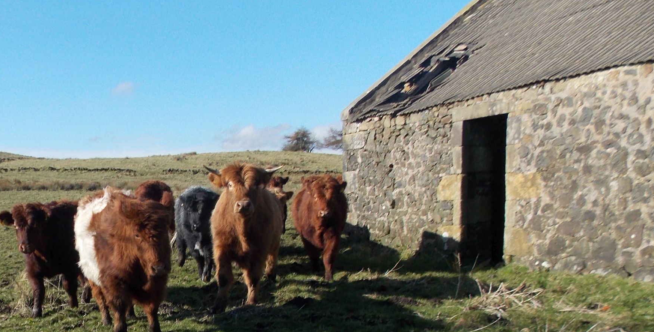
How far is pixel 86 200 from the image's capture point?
24.7 feet

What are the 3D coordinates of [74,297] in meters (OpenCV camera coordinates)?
(-3.51, 1.83, 7.86)

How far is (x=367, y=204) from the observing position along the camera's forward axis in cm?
1234

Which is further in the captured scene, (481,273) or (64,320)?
(481,273)

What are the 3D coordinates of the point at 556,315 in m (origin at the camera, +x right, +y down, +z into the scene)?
(2.63, 1.71, 6.32)

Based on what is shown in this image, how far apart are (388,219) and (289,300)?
4.52 m

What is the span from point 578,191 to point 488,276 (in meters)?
1.85

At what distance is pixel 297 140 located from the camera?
50.8 m

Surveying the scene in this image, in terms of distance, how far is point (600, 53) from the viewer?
26.0 ft

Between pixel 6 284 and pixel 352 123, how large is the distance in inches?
291

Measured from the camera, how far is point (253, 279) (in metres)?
7.57

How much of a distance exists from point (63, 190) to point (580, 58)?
23.5 meters

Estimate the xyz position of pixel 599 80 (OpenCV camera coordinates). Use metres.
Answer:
(3.73, -1.16, 7.55)

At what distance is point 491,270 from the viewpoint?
8808mm

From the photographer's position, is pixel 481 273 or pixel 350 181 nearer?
pixel 481 273

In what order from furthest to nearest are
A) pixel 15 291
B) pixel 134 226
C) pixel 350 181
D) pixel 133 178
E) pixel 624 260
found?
1. pixel 133 178
2. pixel 350 181
3. pixel 15 291
4. pixel 624 260
5. pixel 134 226

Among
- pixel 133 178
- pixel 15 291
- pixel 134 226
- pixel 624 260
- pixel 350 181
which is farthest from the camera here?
pixel 133 178

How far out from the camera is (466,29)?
13.3 metres

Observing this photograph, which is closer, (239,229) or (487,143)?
(239,229)

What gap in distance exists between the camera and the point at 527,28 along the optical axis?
11206mm

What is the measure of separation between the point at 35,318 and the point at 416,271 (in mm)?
5691

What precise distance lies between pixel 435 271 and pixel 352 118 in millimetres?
4567

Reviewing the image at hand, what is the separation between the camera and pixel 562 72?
26.4 ft
